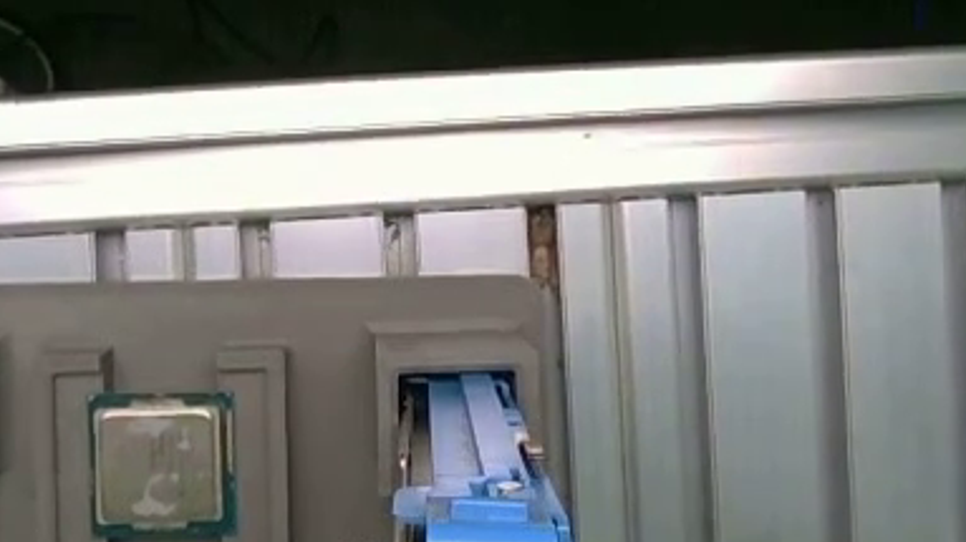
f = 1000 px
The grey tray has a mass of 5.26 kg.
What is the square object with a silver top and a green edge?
It is a computer processor chip.
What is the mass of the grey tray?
The grey tray has a mass of 5.26 kg.
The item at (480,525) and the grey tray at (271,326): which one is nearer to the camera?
the item at (480,525)
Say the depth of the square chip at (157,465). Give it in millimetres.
around 258 mm
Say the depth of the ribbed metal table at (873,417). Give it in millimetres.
around 287 mm
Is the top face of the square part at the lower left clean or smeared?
Its top face is smeared with patchy marks.
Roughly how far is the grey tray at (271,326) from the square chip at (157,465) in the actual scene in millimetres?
around 46 mm
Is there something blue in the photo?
Yes, there is.
